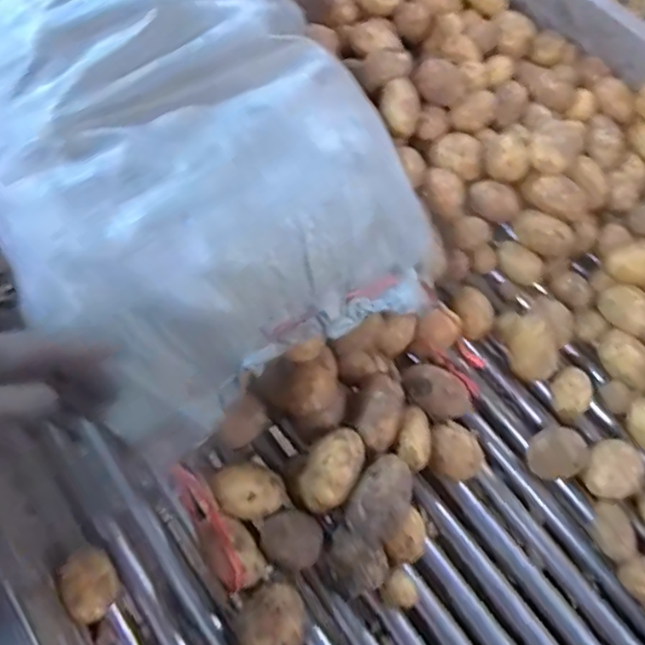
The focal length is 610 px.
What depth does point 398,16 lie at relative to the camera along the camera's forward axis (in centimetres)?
68.0

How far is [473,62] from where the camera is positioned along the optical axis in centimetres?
61.8

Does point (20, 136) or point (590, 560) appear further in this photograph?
point (590, 560)

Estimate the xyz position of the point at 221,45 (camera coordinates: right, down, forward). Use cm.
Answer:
(-8.3, -22.6, 46.9)

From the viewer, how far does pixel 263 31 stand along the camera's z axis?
48.0 centimetres

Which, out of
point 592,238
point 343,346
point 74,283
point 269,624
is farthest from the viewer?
point 592,238

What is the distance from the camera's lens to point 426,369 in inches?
21.71

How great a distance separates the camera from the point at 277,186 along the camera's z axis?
46.1 centimetres

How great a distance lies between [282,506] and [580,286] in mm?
341

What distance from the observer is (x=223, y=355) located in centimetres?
47.5

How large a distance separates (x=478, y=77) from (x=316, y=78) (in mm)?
222

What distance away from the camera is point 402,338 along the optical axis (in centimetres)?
54.6

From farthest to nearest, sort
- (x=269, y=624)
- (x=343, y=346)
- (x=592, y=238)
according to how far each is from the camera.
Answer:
(x=592, y=238), (x=343, y=346), (x=269, y=624)

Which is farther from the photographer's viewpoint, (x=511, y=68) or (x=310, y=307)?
(x=511, y=68)

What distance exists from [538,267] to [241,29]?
375 millimetres

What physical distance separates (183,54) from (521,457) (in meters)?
0.448

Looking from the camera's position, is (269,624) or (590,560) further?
(590,560)

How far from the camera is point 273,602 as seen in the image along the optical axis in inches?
19.52

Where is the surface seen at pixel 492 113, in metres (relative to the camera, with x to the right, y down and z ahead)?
(0.180, -0.222, 0.607)

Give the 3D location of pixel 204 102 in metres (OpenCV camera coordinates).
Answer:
(-0.094, -0.176, 0.466)

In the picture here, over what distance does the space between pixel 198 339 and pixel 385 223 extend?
0.565ft

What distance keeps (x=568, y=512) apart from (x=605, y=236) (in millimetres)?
274

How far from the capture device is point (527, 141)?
607mm
